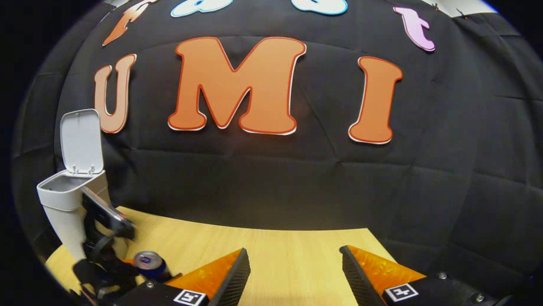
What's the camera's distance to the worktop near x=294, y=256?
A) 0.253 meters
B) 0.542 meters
B)
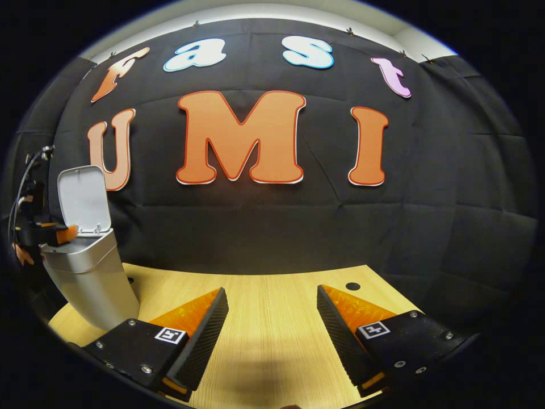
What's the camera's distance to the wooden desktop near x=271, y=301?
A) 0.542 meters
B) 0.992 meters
A)
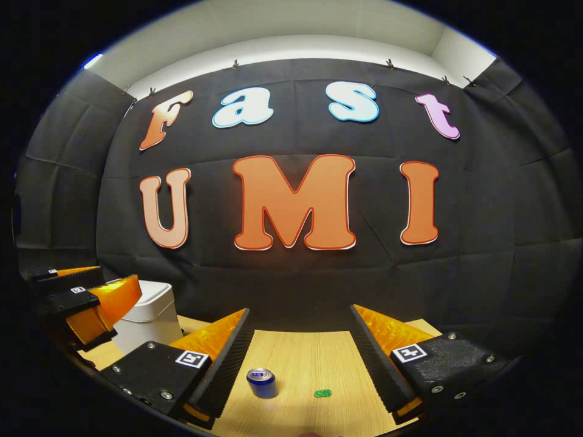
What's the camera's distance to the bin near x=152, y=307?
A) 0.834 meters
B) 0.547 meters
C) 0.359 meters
C)
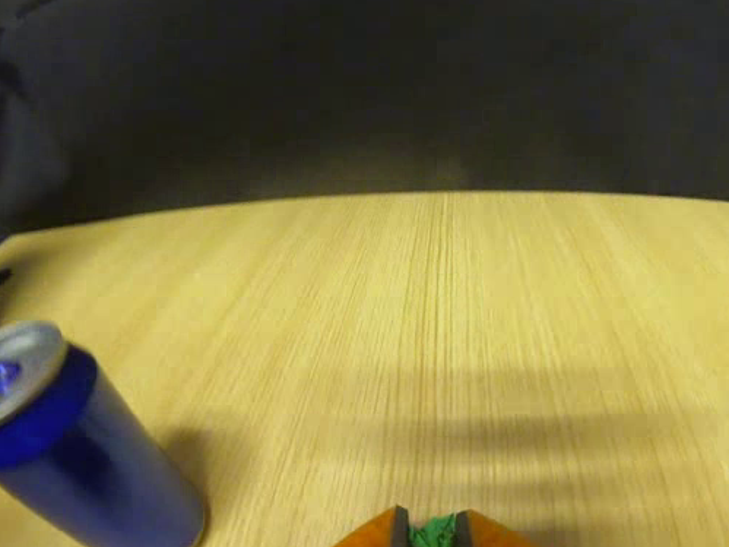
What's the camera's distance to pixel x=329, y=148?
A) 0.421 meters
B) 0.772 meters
A)
